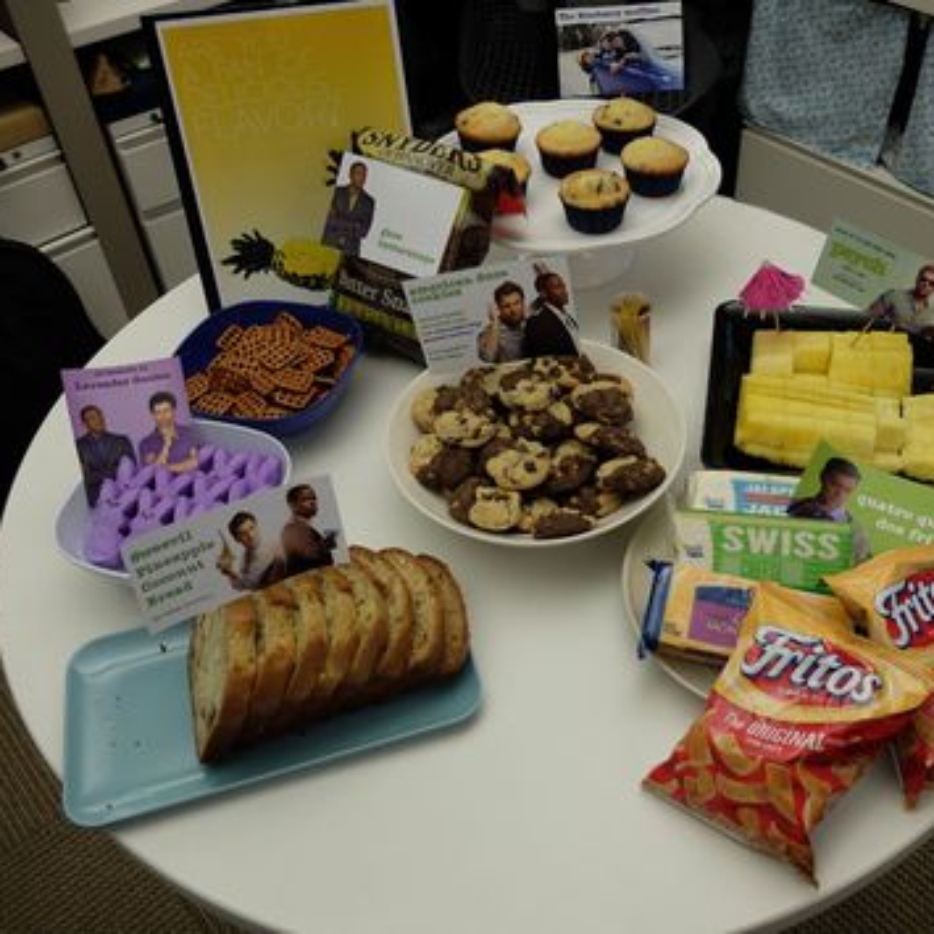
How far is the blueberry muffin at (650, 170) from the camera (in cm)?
126.0
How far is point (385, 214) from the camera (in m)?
1.124
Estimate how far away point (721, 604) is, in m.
0.833
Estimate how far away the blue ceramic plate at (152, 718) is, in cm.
83.6
